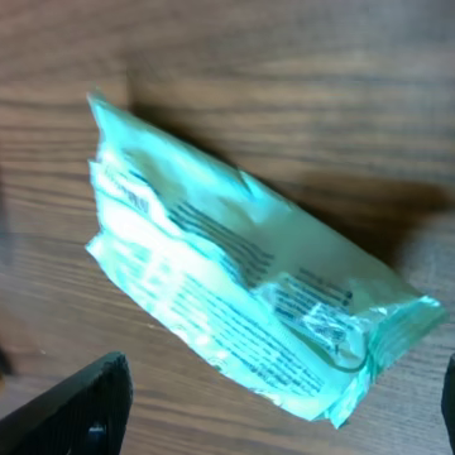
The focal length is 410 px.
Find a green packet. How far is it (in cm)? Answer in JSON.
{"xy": [292, 310], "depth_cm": 11.5}
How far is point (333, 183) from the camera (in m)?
0.130
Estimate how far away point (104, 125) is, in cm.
13.1
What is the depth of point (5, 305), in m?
0.255
